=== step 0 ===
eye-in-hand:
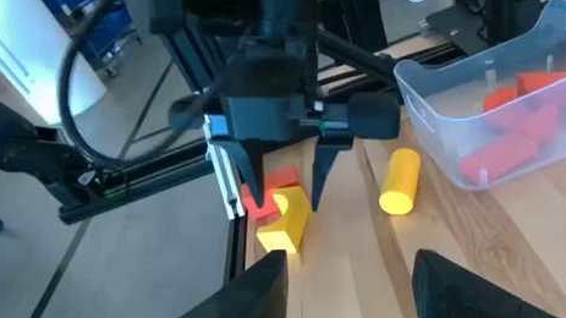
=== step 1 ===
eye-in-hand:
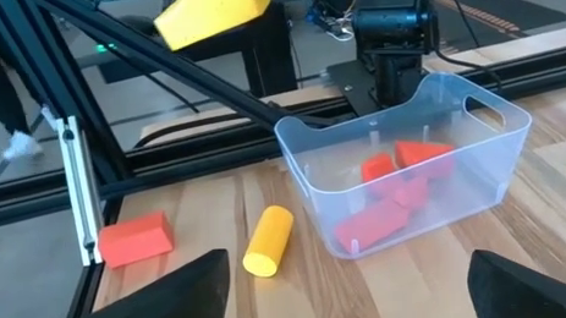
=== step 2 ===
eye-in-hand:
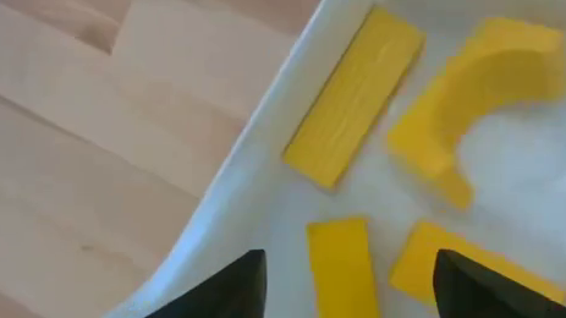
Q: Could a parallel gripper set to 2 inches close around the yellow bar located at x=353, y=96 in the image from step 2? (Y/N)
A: Y.
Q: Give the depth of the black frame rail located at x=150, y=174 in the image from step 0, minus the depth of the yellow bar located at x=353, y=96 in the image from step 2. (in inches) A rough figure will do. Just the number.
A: 15
